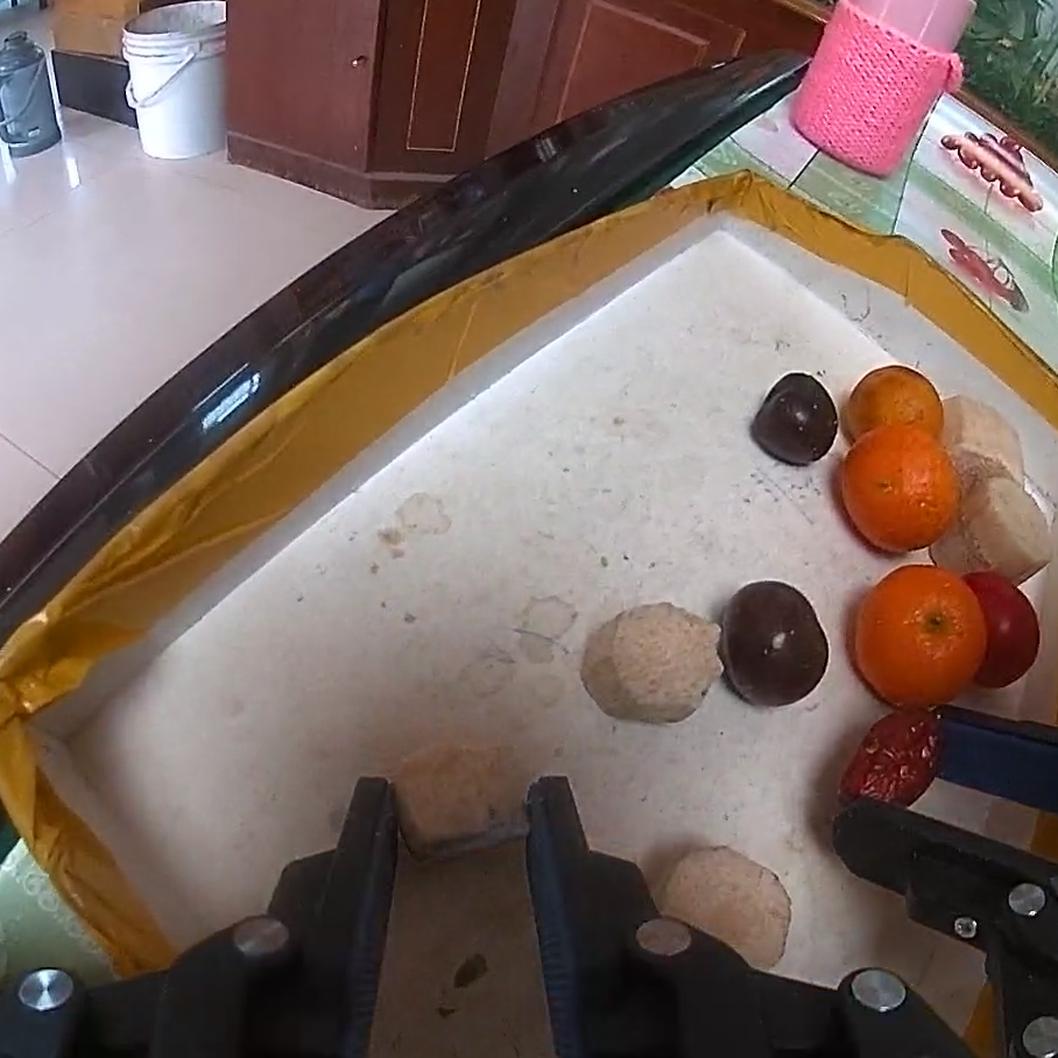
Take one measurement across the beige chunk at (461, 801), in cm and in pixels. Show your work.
Actual size ~ 1.8 cm
Edge pixels: (453, 747), (470, 850)
Size in pixels = sqrt((470 - 453)**2 + (850 - 747)**2) = 104 px
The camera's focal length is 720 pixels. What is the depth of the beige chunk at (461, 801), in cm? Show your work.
Distance = focal length * actual size / size in pixels = 720 * 1.8 / 104 = 12.5 cm
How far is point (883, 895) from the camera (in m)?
0.134
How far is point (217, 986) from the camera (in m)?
0.068
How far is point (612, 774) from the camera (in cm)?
14.1
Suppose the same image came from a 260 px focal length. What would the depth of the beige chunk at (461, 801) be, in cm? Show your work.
Distance = focal length * actual size / size in pixels = 260 * 1.8 / 104 = 4.5 cm
